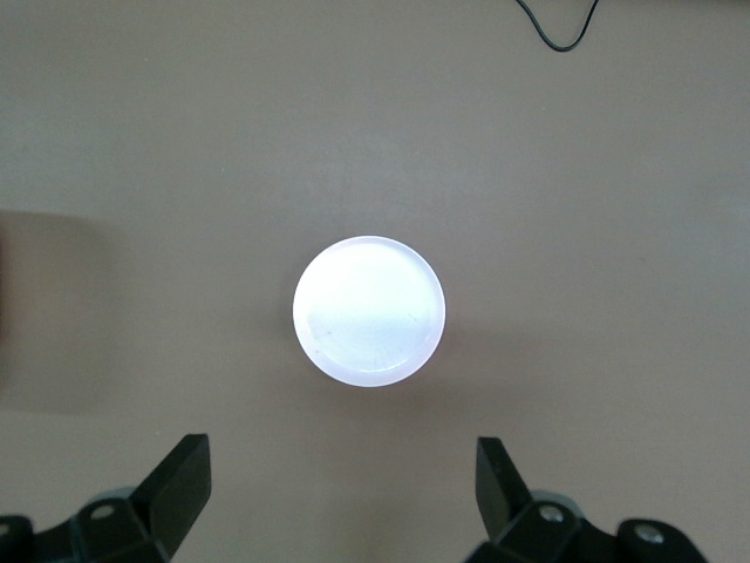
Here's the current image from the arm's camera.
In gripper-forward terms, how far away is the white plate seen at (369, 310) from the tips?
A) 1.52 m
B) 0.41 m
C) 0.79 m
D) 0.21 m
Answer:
B
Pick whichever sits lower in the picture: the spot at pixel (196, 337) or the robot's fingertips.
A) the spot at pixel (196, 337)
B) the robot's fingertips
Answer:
B
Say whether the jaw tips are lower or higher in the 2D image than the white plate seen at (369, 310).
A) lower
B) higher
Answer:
A
